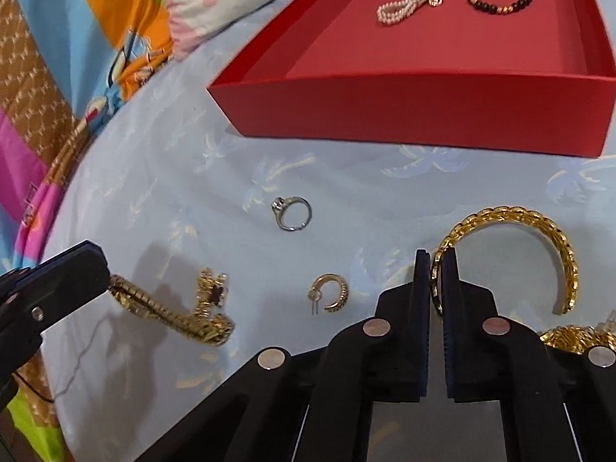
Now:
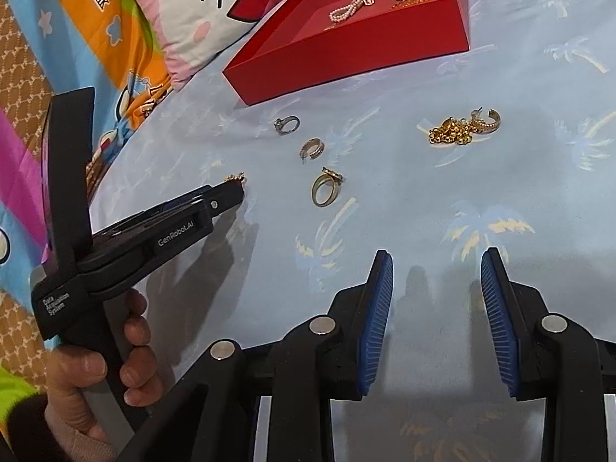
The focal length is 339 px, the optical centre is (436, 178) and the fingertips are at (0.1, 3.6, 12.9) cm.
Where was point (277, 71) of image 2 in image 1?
[286, 107]
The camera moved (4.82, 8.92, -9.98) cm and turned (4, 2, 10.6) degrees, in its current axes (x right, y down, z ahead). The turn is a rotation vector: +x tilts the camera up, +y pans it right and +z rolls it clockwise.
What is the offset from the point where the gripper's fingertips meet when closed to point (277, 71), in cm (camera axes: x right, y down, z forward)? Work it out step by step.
Same point in image 1: (286, 107)
Lens distortion: too large to triangulate
Depth ≈ 28.1 cm
Right of the camera ≈ -14.9 cm
Down from the camera ≈ -10.0 cm
From the fingertips = (right, down, depth) − fingertips = (-14.9, -10.0, 28.1) − (0.1, 3.6, 12.9) = (-15.0, -13.6, 15.2) cm
Is that point where the fingertips would close? no
